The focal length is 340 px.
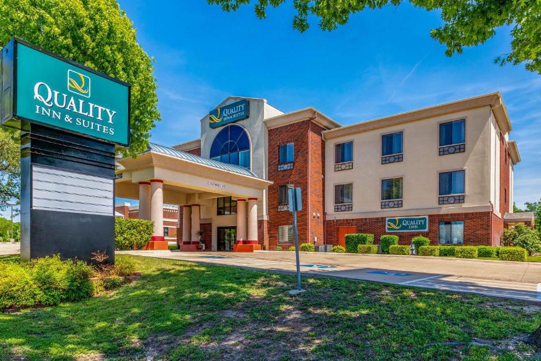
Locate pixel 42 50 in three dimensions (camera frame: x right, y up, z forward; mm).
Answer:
(-6212, 3551, 9351)

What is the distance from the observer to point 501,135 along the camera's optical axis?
88.0ft

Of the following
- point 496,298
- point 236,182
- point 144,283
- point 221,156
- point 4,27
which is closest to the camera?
point 496,298

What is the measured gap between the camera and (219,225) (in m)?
33.3

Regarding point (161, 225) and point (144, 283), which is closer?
point (144, 283)

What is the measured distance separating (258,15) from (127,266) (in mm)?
8140

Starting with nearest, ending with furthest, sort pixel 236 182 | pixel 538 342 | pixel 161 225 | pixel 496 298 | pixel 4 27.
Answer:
1. pixel 538 342
2. pixel 496 298
3. pixel 4 27
4. pixel 161 225
5. pixel 236 182

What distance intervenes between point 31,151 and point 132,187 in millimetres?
17948

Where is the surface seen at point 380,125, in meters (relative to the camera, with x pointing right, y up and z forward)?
(9.15, 4.51, 27.89)

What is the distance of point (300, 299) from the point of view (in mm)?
7236

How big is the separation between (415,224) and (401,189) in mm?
2955

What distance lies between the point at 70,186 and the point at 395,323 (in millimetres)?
9321

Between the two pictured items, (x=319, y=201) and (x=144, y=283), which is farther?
(x=319, y=201)

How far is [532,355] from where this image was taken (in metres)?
4.59

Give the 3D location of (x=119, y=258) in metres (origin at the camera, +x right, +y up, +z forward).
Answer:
(-5.11, -2.65, 11.48)

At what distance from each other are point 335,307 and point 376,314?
82 centimetres

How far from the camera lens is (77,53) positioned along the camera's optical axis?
506 inches

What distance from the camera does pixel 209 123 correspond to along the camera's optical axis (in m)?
35.3

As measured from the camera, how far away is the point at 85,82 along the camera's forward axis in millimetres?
10342

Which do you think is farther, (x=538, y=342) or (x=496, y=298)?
(x=496, y=298)

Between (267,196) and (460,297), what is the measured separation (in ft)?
79.8

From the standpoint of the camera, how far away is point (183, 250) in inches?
1282

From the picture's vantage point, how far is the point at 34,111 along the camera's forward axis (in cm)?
904
